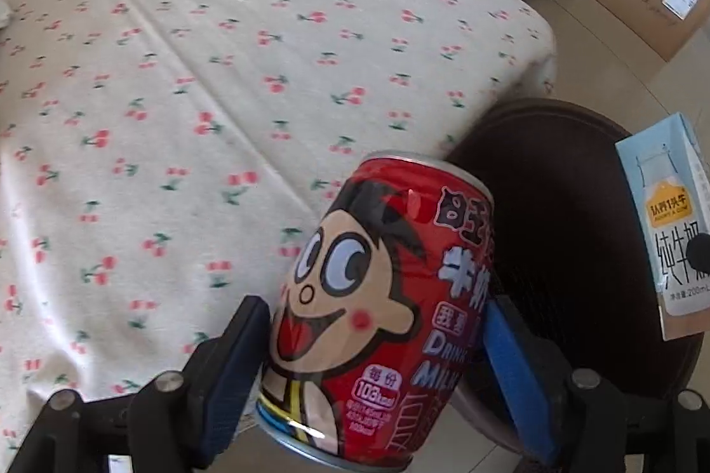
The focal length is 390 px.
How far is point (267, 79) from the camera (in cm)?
20.0
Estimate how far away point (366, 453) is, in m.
0.080
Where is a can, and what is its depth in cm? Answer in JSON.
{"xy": [376, 312], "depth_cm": 8.8}
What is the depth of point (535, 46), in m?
0.255
